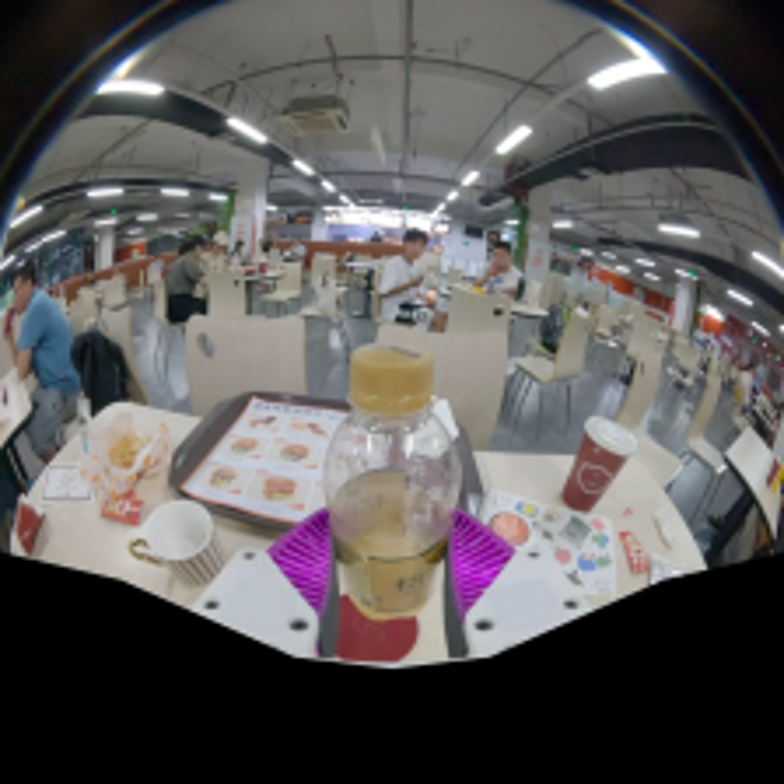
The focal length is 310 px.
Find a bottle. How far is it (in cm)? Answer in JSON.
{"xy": [393, 474], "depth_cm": 9.1}
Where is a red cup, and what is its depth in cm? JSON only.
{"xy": [607, 449], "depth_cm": 31.7}
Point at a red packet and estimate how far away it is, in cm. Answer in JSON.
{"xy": [631, 540], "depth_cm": 29.9}
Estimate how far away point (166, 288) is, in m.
1.898
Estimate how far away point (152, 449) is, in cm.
31.1
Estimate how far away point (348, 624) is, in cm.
21.8
